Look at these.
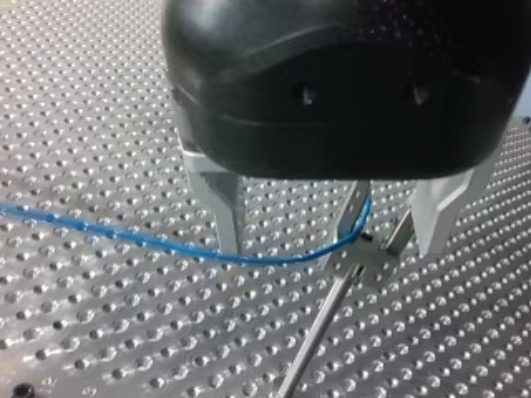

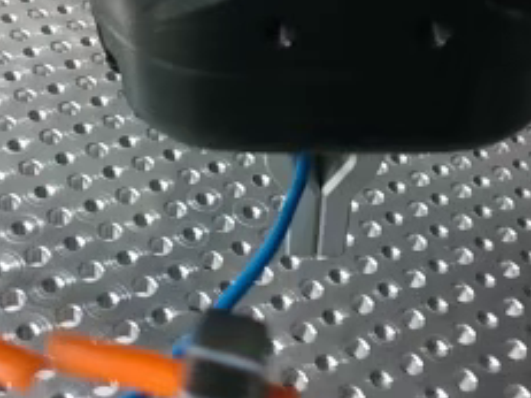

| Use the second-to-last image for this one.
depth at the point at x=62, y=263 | 319 mm |
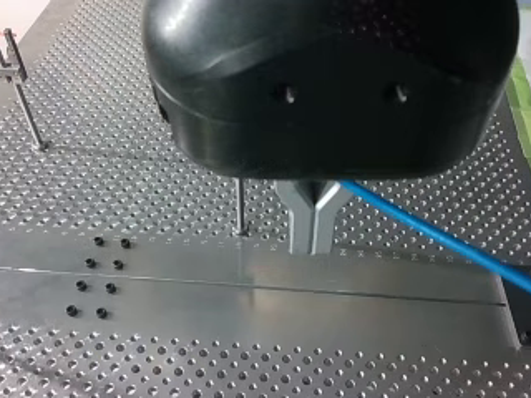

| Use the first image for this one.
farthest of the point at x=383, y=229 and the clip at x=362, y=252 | the point at x=383, y=229 |
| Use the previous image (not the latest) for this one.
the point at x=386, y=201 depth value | 311 mm |
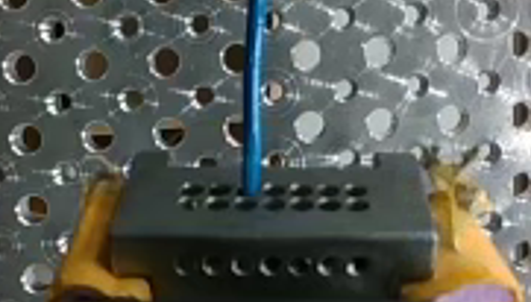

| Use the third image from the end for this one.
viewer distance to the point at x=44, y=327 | 235 mm |
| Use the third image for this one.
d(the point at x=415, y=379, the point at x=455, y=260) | 157 mm |
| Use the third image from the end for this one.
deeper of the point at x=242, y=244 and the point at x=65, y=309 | the point at x=242, y=244 |
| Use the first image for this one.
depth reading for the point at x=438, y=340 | 357 mm |
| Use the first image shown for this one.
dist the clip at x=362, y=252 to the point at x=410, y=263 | 235 mm |
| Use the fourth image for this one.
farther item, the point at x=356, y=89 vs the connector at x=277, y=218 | the point at x=356, y=89 |
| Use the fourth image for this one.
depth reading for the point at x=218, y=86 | 245 mm |
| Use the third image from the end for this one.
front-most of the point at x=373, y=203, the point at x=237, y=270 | the point at x=237, y=270 |
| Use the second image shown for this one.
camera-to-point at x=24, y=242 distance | 257 mm |
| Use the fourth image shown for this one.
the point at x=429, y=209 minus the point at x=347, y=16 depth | -127 mm |
